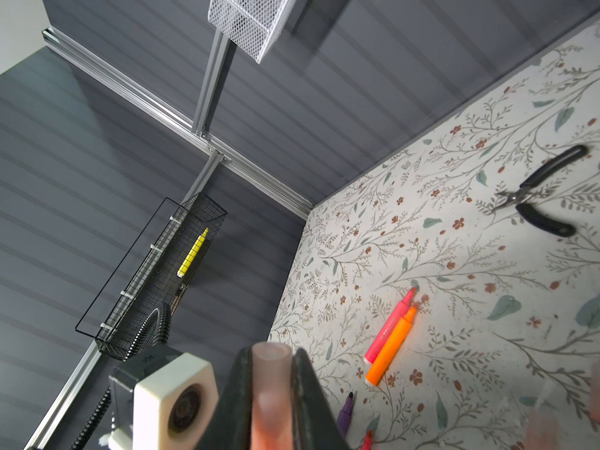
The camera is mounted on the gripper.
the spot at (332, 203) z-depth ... 0.78 metres
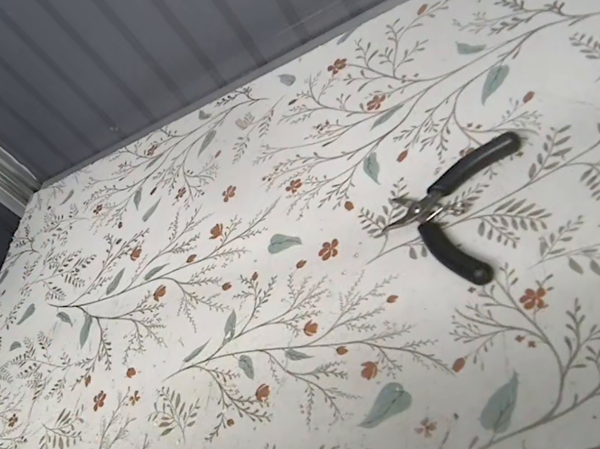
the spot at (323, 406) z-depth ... 0.36 metres
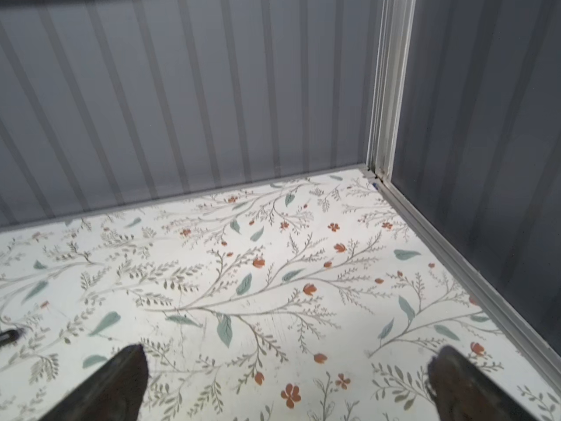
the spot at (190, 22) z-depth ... 0.40 metres
